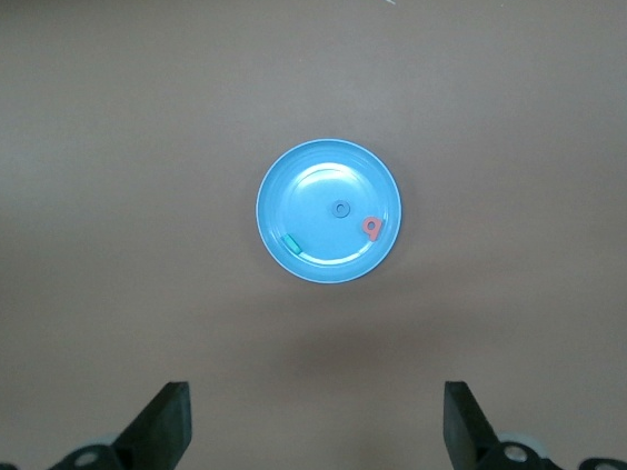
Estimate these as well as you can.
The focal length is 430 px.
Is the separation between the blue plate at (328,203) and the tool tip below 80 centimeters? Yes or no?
Yes
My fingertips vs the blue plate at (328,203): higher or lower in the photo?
Lower
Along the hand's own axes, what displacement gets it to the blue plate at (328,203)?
Left by 1.5 centimeters, up by 5.7 centimeters, forward by 44.5 centimeters
